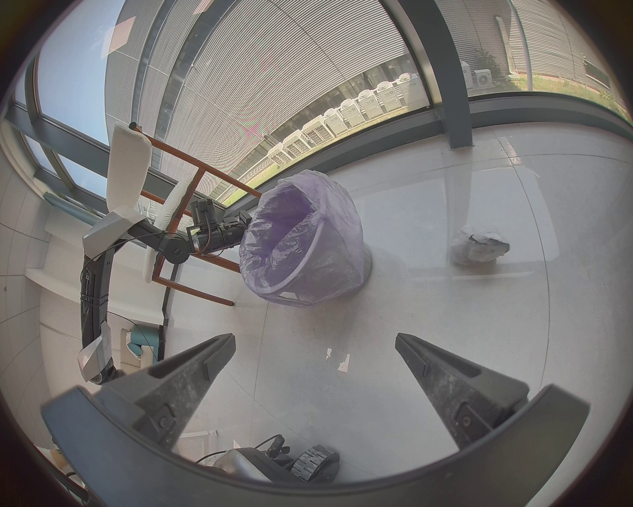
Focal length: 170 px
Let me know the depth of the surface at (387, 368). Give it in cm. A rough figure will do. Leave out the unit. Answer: 31
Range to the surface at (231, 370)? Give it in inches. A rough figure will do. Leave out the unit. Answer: 26
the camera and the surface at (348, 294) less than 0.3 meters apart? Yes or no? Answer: No
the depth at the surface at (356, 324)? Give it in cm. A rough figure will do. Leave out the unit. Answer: 39
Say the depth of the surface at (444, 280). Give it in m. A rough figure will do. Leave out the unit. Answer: 0.30
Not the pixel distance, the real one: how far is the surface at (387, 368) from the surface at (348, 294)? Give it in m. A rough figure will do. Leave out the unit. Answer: 0.20
